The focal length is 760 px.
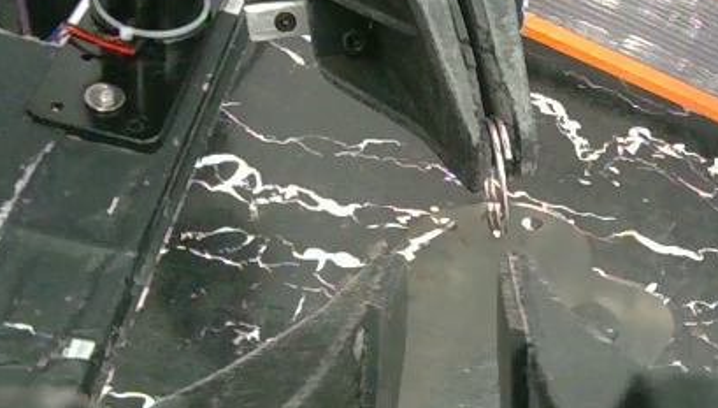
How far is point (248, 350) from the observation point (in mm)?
379

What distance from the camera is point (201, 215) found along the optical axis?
0.418 m

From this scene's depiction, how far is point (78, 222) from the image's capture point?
404 mm

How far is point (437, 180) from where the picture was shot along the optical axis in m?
0.462

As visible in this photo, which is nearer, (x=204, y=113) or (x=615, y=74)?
(x=204, y=113)

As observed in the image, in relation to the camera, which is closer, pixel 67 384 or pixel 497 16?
pixel 497 16

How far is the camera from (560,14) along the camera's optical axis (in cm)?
57.5

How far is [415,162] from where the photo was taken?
18.39 inches

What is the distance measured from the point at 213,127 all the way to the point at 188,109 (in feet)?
0.059

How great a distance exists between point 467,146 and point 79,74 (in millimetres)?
351

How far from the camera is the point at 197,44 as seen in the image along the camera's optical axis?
47.6 centimetres

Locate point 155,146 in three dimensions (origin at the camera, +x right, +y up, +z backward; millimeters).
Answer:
(-108, 31, -436)

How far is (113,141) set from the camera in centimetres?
43.3

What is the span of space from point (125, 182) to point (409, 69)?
0.918ft

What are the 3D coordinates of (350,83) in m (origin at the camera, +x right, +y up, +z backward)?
(-0.002, 0.031, -0.198)

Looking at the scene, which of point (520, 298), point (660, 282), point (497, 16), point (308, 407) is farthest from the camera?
point (660, 282)

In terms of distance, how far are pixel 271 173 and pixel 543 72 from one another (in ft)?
0.721

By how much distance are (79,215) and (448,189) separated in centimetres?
19.9

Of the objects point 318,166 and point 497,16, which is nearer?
point 497,16

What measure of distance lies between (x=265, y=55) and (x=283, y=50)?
13mm

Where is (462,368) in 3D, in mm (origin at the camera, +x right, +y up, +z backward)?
(54, -84, -390)

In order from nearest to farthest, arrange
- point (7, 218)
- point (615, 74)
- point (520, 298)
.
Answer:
point (520, 298) < point (7, 218) < point (615, 74)

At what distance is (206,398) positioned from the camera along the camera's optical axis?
3.27 inches
